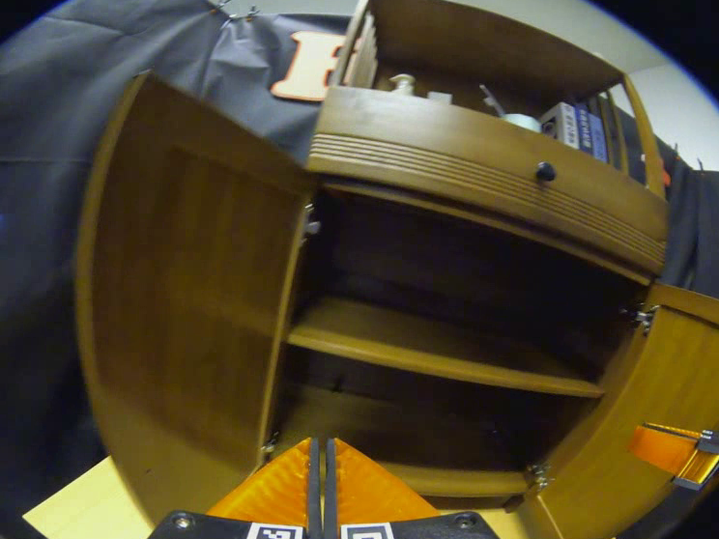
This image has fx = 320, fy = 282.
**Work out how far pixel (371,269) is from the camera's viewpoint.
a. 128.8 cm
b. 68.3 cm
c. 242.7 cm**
b

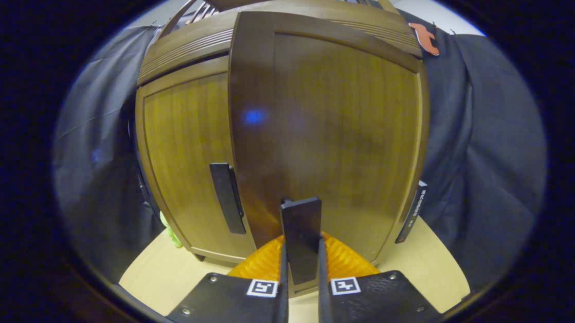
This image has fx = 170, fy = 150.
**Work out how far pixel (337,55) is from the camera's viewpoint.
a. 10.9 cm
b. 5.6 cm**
a

